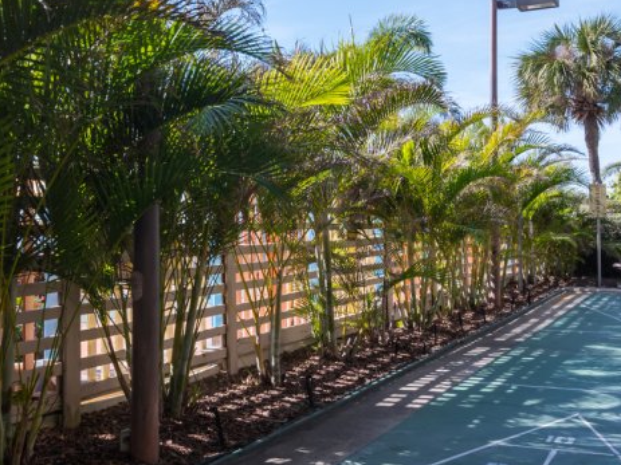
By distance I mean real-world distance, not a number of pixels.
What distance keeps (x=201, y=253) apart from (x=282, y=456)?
65.9 inches

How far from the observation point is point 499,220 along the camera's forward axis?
13703 millimetres

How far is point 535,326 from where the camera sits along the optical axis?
48.3ft

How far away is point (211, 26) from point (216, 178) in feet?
3.94

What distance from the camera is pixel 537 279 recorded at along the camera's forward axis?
23466 millimetres

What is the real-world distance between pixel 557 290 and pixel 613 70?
334 inches

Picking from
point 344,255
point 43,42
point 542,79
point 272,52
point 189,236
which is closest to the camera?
point 43,42

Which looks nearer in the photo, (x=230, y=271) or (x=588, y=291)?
(x=230, y=271)

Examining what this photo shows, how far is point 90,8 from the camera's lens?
11.9 ft

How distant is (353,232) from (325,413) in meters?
3.51

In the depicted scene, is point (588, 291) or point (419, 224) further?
point (588, 291)

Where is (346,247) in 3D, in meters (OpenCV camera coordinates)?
(0.44, 0.19, 10.39)

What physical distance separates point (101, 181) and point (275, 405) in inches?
134

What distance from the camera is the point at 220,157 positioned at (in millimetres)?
5341

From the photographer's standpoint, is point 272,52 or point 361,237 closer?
point 272,52

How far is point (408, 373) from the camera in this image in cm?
966

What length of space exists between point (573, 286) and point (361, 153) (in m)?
17.4

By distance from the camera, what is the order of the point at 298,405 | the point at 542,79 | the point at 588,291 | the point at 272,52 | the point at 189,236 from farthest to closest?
the point at 542,79
the point at 588,291
the point at 298,405
the point at 189,236
the point at 272,52

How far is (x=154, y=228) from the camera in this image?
18.2 ft

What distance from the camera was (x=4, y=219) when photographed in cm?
428

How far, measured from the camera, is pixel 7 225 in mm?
4501

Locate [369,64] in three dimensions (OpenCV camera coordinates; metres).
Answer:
(0.57, -1.63, 8.29)

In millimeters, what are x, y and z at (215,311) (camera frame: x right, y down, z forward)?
(-929, 772, 8058)
